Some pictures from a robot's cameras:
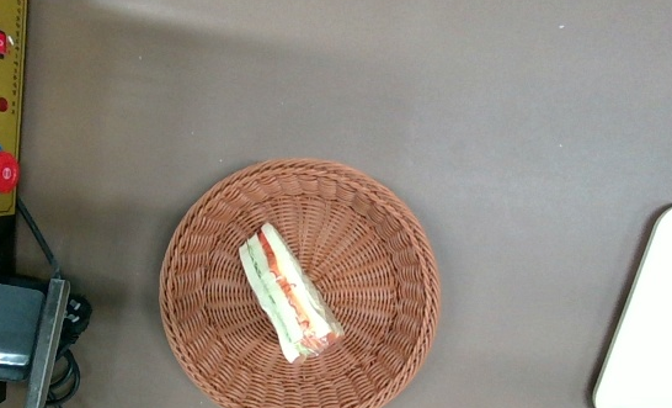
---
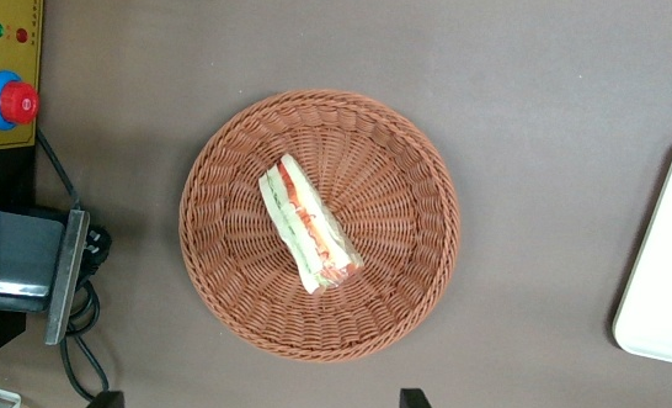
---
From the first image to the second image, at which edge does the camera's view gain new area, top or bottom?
bottom
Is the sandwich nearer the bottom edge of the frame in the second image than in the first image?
no
